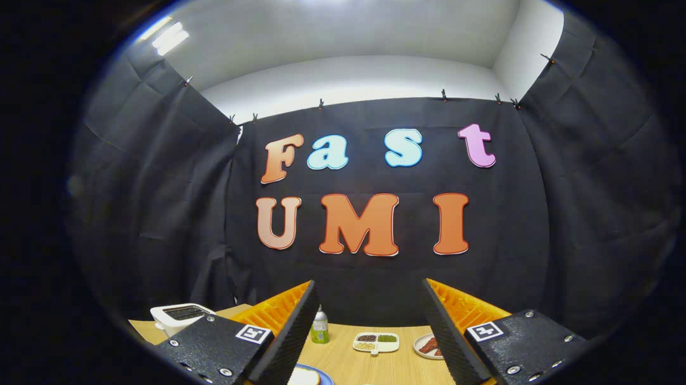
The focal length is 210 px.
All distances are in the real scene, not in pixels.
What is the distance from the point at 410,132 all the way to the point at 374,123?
218 mm

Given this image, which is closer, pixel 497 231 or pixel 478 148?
pixel 497 231

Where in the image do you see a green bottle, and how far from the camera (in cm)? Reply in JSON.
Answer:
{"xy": [320, 327], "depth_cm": 56.0}

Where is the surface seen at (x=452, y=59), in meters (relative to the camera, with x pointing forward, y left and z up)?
(1.619, -1.152, 1.766)

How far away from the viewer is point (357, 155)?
1.077 m

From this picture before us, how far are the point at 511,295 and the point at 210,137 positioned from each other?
2120mm

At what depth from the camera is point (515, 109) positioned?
2.871ft

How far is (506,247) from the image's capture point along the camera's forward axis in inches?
27.63

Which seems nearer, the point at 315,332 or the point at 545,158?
the point at 315,332

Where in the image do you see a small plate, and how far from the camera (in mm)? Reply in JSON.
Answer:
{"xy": [428, 346], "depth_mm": 440}

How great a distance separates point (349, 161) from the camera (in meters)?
1.079

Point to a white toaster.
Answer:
(178, 317)

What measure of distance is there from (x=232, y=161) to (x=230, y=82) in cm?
171.2

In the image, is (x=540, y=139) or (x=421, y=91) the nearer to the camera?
(x=540, y=139)

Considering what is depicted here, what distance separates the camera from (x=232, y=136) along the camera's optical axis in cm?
146.6

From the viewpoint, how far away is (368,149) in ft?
3.505

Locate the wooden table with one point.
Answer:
[365, 366]

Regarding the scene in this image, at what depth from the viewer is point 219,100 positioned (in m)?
2.009

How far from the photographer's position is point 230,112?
1.843 m

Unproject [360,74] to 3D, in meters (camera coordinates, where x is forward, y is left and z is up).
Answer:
(1.684, -0.121, 1.296)

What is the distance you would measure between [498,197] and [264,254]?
1.294 m

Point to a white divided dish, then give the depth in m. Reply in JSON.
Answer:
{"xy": [375, 341], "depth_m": 0.549}
